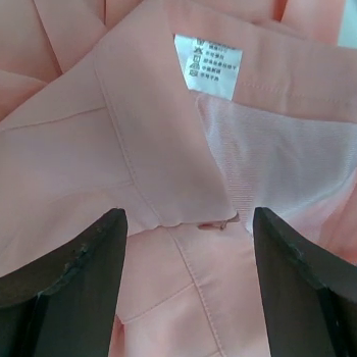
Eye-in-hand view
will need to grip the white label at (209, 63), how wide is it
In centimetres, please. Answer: around 3.2cm
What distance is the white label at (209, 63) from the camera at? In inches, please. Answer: around 8.3in
